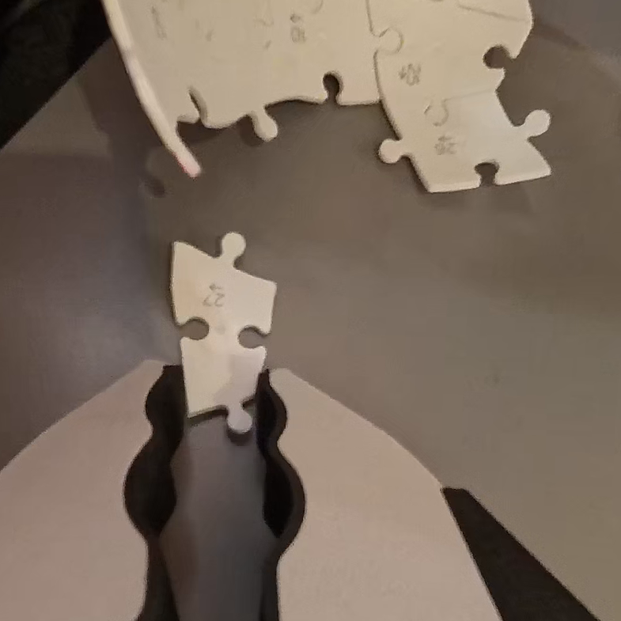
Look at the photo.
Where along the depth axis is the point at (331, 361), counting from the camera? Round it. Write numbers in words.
Fifteen centimetres.

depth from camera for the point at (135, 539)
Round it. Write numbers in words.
Eight centimetres.

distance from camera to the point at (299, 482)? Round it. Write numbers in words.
Nine centimetres.

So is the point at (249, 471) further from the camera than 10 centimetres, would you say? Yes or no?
Yes.

